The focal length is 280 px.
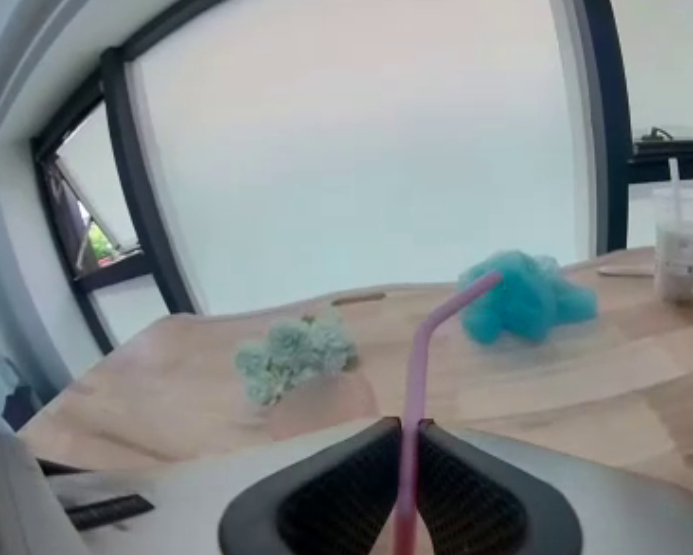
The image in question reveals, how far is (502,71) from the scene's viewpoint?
2.029 ft

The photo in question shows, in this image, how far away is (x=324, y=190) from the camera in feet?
2.97

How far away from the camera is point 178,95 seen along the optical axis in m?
0.92

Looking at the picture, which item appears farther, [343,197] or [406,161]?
[343,197]

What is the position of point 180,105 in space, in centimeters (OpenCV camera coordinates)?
(-63.8, -62.0, 93.4)

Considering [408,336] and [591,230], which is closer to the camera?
[408,336]

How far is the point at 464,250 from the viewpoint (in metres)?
0.85

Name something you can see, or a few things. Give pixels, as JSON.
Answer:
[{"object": "straw", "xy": [413, 379]}]

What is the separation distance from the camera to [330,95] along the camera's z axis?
0.79 m

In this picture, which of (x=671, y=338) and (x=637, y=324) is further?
(x=637, y=324)

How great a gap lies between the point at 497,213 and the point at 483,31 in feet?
1.80

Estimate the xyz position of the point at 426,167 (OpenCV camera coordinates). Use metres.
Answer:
(0.229, -0.329, 0.788)

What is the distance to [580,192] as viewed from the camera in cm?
66.5

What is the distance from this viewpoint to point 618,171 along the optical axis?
1.739 ft

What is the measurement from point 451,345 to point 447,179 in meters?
0.60

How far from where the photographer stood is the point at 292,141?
874 mm

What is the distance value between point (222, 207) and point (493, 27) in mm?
1062

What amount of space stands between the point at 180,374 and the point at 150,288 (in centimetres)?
99.8
